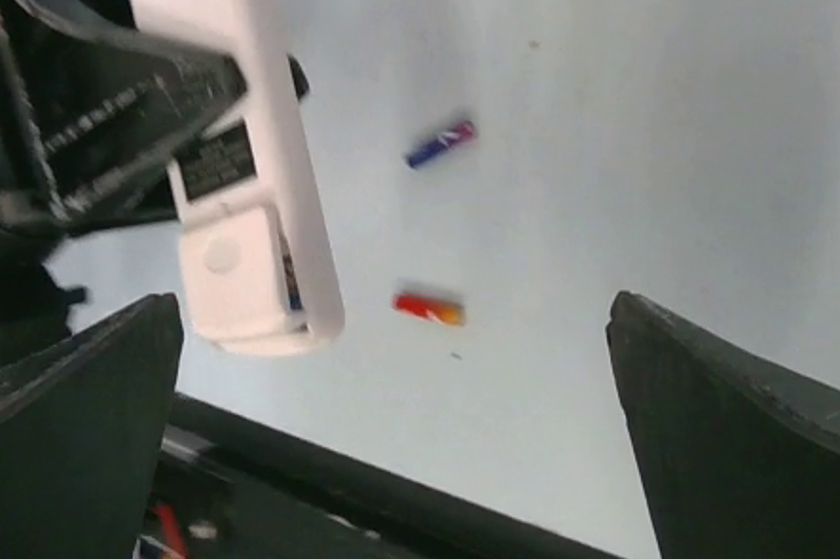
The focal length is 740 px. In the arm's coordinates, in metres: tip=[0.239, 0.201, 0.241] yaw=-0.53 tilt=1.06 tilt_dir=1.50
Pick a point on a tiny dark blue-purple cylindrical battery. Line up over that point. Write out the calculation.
Tiny dark blue-purple cylindrical battery: at (452, 137)
Where the gripper would land: (715, 263)
Error right in the image ~ -0.132 m
Error up in the image ~ 0.064 m
Image right, in the arm's axes = (cos(yaw), sin(yaw)) = (cos(-0.53), sin(-0.53)) = (0.863, -0.506)
Image up, in the arm's axes = (-sin(yaw), cos(yaw)) = (0.506, 0.863)
Move = error right * image right + error up * image up = -0.132 * (0.863, -0.506) + 0.064 * (0.506, 0.863) = (-0.082, 0.122) m
Target = tip + move = (0.239, 0.201) + (-0.082, 0.122) = (0.157, 0.323) m
Distance to move = sqrt((-0.082)**2 + 0.122**2) = 0.147 m
Lined up before moving (within 0.02 m)? 0.147 >= 0.02, so no
